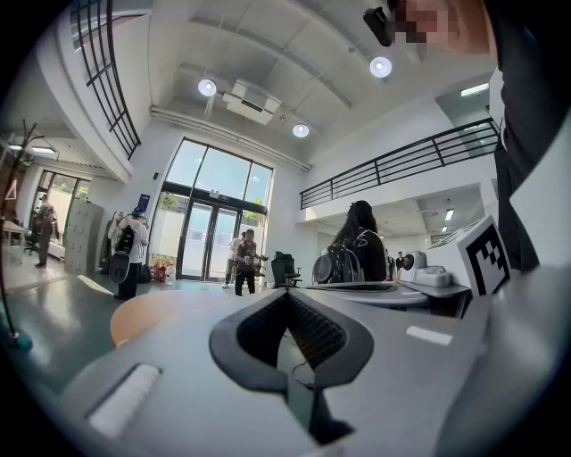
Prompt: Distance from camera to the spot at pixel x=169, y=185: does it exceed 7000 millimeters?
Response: no

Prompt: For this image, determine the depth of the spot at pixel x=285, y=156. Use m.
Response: 4.583 meters

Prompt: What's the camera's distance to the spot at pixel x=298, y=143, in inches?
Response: 200.4 inches

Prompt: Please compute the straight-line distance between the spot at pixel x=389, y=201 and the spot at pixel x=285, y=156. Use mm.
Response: 3660 millimeters

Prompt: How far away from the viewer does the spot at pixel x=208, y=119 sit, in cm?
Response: 315.2 centimeters

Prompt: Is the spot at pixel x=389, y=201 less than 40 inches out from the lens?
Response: no

